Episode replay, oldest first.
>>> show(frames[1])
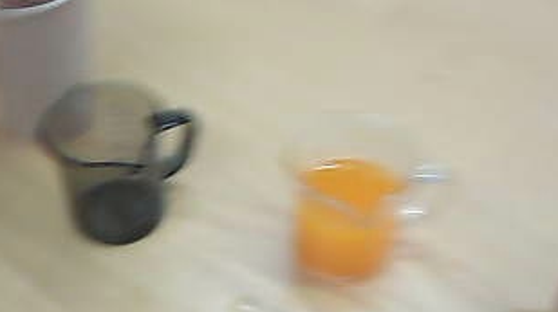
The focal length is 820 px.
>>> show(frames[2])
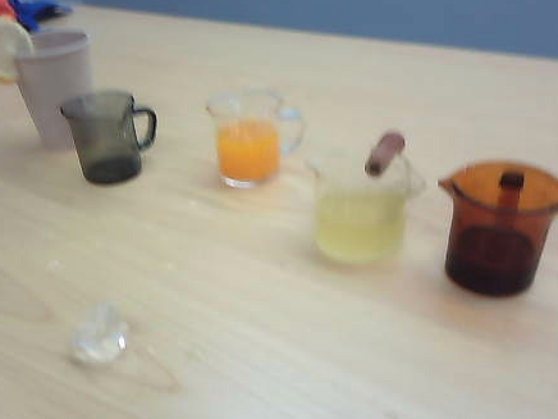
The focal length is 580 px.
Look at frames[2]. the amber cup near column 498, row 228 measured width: 6.0 centimeters
